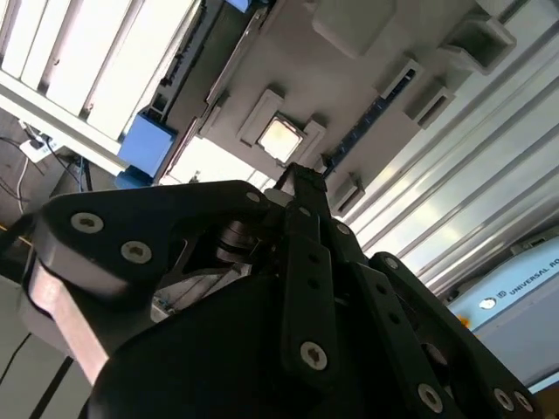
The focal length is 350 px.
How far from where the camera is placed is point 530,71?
0.970 feet

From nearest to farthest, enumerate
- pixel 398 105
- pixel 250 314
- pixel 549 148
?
pixel 250 314, pixel 398 105, pixel 549 148

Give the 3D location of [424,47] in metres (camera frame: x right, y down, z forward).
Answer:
(0.119, -0.131, 0.281)

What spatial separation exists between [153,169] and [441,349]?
0.484ft

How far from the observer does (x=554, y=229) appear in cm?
37.1

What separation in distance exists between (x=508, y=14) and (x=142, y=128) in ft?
0.972

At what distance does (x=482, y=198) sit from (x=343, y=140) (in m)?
0.168

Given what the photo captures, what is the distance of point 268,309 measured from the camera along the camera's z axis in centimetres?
8.0

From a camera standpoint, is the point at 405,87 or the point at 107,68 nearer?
the point at 405,87

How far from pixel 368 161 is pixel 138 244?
290mm

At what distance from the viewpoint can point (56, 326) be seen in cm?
7.9

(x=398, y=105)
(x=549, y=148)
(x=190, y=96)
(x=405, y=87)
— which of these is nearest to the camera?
(x=190, y=96)

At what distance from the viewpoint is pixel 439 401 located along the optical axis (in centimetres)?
6.6

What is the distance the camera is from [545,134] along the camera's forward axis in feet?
1.065

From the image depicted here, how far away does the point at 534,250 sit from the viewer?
0.358 metres

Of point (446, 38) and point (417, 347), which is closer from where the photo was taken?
point (417, 347)

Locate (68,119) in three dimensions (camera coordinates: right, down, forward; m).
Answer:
(-0.201, -0.085, 0.330)

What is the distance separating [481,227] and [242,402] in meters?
0.398

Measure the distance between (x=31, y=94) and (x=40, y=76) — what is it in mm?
21

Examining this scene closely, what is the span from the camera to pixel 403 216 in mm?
377

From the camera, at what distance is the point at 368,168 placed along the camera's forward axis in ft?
1.113

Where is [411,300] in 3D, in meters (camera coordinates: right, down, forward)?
(0.042, 0.029, 0.108)

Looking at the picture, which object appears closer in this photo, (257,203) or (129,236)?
(129,236)
